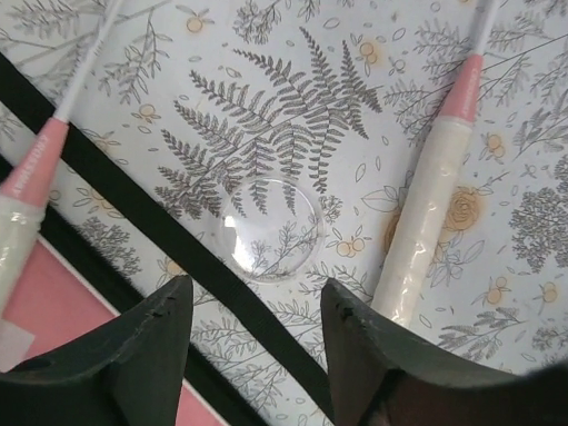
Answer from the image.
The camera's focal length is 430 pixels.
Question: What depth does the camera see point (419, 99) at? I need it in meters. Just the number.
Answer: 0.287

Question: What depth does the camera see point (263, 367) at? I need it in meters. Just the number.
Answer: 0.266

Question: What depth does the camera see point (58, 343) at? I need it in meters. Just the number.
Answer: 0.224

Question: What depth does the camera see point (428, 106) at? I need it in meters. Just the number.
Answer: 0.289

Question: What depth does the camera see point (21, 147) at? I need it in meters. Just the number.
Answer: 0.226

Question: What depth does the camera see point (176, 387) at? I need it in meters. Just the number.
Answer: 0.118

